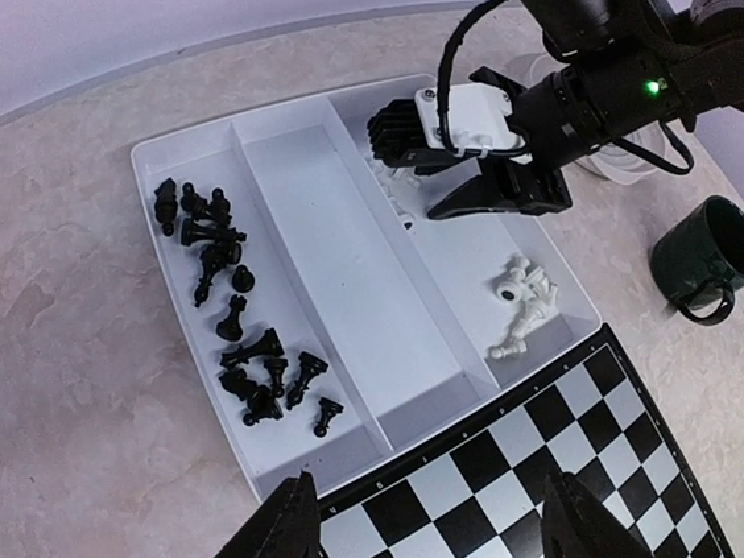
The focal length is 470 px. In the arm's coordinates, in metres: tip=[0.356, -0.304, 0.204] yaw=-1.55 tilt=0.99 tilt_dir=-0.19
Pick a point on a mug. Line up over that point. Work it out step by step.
Mug: at (710, 256)
Where the gripper would land: (338, 499)
Offset right in the image ≈ 0.295 m
Offset up in the image ≈ 0.172 m
Image right, in the arm's axes = (cos(yaw), sin(yaw)) = (cos(-1.55), sin(-1.55)) = (0.021, -1.000)
Image up, in the arm's axes = (-sin(yaw), cos(yaw)) = (1.000, 0.021)
Move = offset right * image right + offset up * image up = 0.295 * (0.021, -1.000) + 0.172 * (1.000, 0.021) = (0.178, -0.291) m
Target = tip + move = (0.356, -0.304) + (0.178, -0.291) = (0.534, -0.595) m
Length of the move = sqrt(0.178^2 + (-0.291)^2) = 0.341 m
Lined up already (within 0.02 m)? 0.341 >= 0.02, so no
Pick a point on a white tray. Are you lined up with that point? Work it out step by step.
White tray: at (385, 300)
Where the gripper would land: (338, 499)
Offset right in the image ≈ 0.029 m
Offset up in the image ≈ 0.136 m
Image right, in the arm's axes = (cos(yaw), sin(yaw)) = (cos(-1.55), sin(-1.55)) = (0.021, -1.000)
Image up, in the arm's axes = (-sin(yaw), cos(yaw)) = (1.000, 0.021)
Move = offset right * image right + offset up * image up = 0.029 * (0.021, -1.000) + 0.136 * (1.000, 0.021) = (0.137, -0.026) m
Target = tip + move = (0.356, -0.304) + (0.137, -0.026) = (0.493, -0.330) m
Length of the move = sqrt(0.137^2 + (-0.026)^2) = 0.139 m
Lined up (within 0.02 m)? 0.139 >= 0.02, so no
